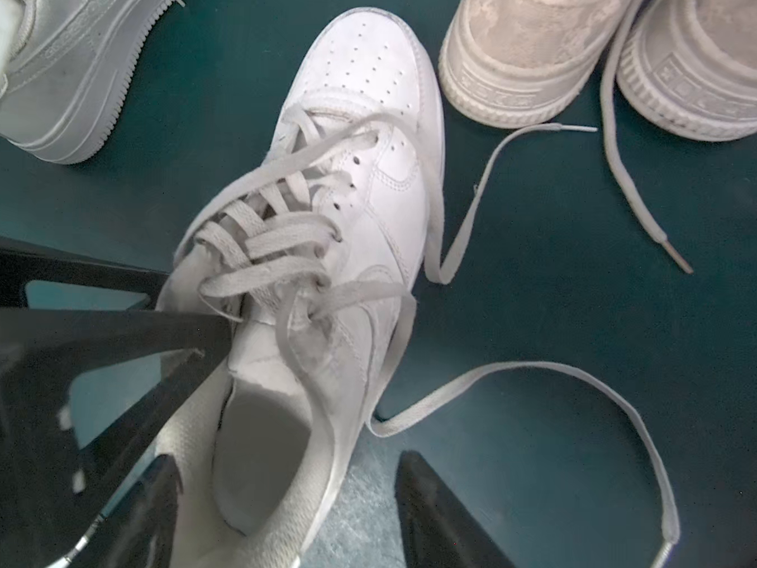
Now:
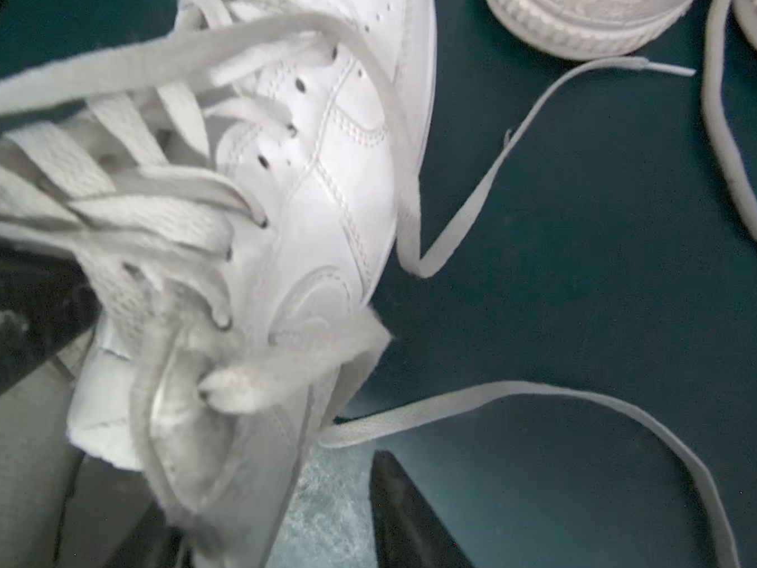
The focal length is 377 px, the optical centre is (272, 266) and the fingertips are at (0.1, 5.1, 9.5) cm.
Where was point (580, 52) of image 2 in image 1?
[511, 124]
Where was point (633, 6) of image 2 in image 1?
[531, 98]
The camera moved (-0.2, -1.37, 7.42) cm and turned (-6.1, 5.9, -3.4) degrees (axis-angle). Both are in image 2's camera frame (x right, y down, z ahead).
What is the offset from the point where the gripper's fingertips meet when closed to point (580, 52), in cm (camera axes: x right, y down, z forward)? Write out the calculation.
Match in image 1: (511, 124)
Lens distortion: small
Without the rotation = (511, 124) rotated by (6.1, -5.9, 3.4) degrees = (477, 100)
Disparity in x = 477 - 580 = -103 px
Pixels from centre = 477 - 272 = 205 px
Depth = (focal length * move right - pixels from centre * move ahead) / disparity = (377 * (-0.2) - 205 * 7.42) / (-103) = (-75.4 - 1521.1) / (-103) = -1596.5 / (-103) = 15.5 cm
Right of the camera ~ 12.7 cm
Down from the camera ~ -8.2 cm
Offset = (right, down, depth) - fingertips = (12.7, -8.2, 15.5) - (0.1, 5.1, 9.5) = (12.6, -13.3, 6.0) cm
Between the fingers? no
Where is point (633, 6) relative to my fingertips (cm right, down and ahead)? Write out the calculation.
Match in image 1: (531, 98)
Lens distortion: small
Without the rotation = (531, 98) rotated by (6.1, -5.9, 3.4) degrees = (499, 75)
Disparity in x = 499 - 633 = -134 px
Pixels from centre = 499 - 272 = 227 px
Depth = (focal length * move right - pixels from centre * move ahead) / disparity = (377 * (-0.2) - 227 * 7.42) / (-134) = (-75.4 - 1684.34) / (-134) = -1759.74 / (-134) = 13.1 cm
Right of the camera ~ 12.6 cm
Down from the camera ~ -8.5 cm
Offset = (right, down, depth) - fingertips = (12.6, -8.5, 13.1) - (0.1, 5.1, 9.5) = (12.5, -13.6, 3.6) cm
Between the fingers? no
